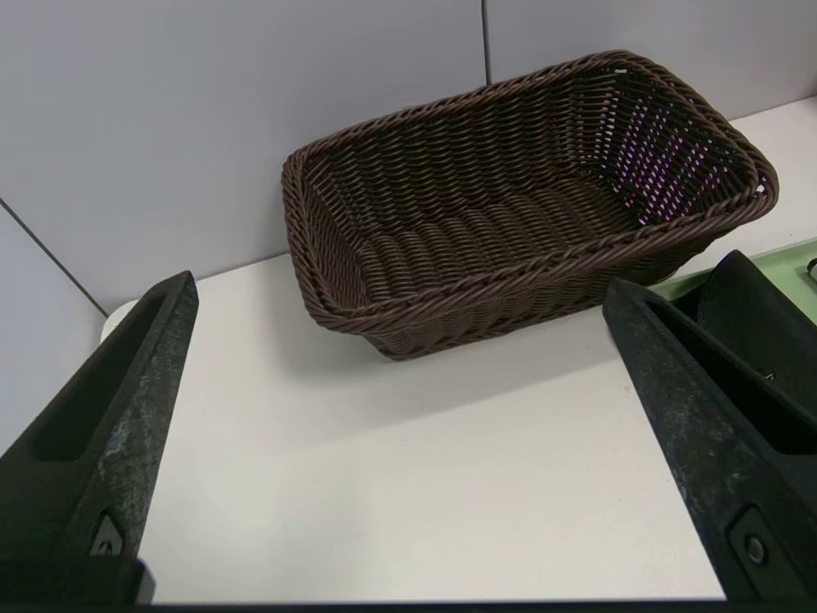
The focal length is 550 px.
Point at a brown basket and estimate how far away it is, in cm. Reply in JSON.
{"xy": [562, 180], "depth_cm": 48.8}
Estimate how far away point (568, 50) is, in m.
0.429
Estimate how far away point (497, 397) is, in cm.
38.3
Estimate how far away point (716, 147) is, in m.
0.356
